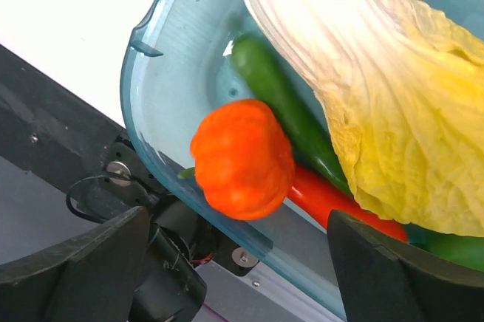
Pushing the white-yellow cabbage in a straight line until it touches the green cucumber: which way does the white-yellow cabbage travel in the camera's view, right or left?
Left.

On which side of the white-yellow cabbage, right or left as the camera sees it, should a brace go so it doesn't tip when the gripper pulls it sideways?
Left.

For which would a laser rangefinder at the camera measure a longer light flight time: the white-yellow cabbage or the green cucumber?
The green cucumber.

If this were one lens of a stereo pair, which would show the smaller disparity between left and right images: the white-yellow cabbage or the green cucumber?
The green cucumber.

